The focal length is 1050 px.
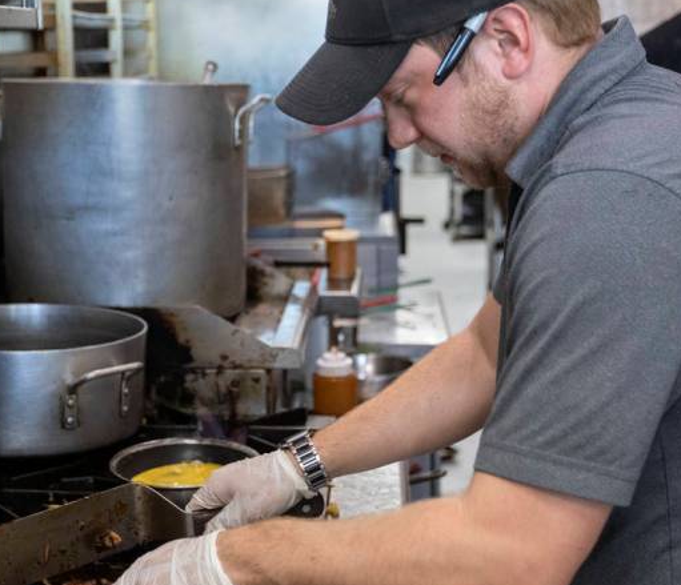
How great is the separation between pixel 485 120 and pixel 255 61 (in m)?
2.99

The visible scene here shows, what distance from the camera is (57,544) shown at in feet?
4.35

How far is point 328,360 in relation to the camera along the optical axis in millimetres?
2293

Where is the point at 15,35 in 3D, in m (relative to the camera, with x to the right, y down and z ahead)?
(-0.82, -0.65, 2.70)

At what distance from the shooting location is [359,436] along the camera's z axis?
1.51m

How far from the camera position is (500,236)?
18.6 feet

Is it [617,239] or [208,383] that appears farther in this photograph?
[208,383]

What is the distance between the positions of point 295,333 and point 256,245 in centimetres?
113

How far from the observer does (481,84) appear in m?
1.10

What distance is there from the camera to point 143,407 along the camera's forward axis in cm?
186

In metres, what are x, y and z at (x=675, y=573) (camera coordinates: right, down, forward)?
(0.34, 0.28, 1.06)

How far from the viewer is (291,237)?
345 centimetres

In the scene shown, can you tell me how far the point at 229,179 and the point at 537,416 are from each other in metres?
1.31

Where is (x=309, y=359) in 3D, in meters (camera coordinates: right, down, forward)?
(-0.08, 0.17, 2.72)

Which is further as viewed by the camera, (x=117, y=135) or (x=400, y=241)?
(x=400, y=241)

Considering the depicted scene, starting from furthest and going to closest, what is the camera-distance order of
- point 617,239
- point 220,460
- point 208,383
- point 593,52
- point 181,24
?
1. point 181,24
2. point 208,383
3. point 220,460
4. point 593,52
5. point 617,239

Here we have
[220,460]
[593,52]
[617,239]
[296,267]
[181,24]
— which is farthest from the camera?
[181,24]

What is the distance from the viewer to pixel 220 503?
1487 millimetres

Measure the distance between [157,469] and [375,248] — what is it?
2199 mm

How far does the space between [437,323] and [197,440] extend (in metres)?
1.66

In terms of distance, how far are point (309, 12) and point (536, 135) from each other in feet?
9.90

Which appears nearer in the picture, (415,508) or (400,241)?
(415,508)

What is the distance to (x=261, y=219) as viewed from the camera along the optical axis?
11.8 ft
